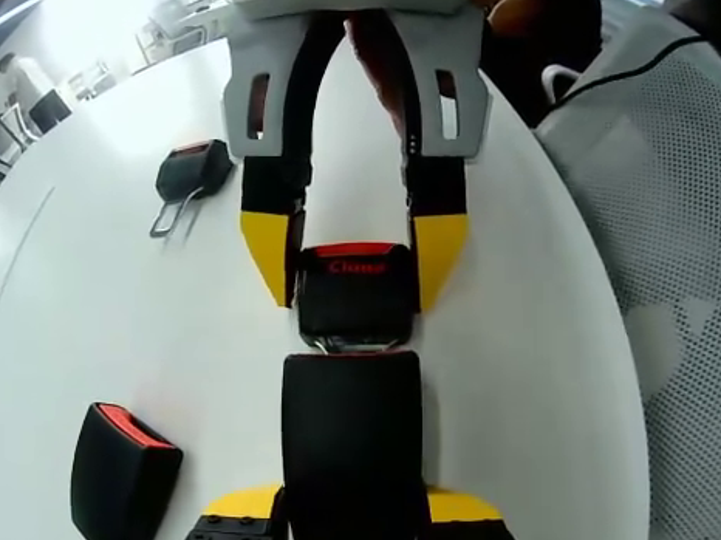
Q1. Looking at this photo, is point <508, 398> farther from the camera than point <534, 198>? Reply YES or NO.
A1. NO

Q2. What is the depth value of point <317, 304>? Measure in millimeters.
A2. 136 millimeters

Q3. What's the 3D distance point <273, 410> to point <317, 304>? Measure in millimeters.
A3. 50 millimeters

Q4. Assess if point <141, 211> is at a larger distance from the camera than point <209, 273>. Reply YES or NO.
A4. YES

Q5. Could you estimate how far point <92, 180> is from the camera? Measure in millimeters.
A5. 250 millimeters

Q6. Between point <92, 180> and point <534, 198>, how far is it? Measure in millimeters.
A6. 396 millimeters

